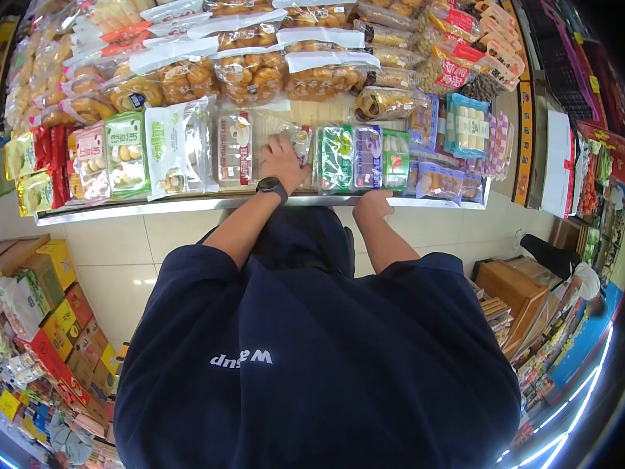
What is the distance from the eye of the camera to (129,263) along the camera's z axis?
1.271 metres

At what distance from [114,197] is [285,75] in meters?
0.453

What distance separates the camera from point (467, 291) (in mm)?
277

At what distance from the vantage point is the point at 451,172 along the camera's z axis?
578 mm

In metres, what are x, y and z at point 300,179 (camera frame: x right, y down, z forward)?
(-0.026, -0.122, 0.526)

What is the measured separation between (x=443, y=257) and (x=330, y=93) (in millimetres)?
416

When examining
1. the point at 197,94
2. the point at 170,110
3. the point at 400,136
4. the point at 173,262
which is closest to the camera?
the point at 173,262

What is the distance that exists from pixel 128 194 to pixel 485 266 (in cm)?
257.0

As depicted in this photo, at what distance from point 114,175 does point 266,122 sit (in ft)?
1.223

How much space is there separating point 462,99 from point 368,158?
0.344 m

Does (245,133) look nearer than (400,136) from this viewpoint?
Yes

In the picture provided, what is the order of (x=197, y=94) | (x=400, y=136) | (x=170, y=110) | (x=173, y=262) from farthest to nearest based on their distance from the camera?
(x=400, y=136) → (x=197, y=94) → (x=170, y=110) → (x=173, y=262)

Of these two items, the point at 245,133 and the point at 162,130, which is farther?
the point at 245,133

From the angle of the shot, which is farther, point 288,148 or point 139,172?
point 288,148

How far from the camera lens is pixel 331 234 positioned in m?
0.498

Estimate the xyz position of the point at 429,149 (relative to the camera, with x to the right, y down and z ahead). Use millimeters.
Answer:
(338, -242, 597)

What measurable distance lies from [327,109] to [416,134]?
251 millimetres

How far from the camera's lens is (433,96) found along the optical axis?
1.771 ft

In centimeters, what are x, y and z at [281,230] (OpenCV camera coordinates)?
(-5.7, -0.7, 43.8)

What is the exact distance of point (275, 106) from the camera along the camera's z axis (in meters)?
0.521

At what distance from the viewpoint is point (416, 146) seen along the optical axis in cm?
58.8

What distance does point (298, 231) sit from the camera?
17.54 inches

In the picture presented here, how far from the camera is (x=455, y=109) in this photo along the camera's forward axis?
0.513 metres
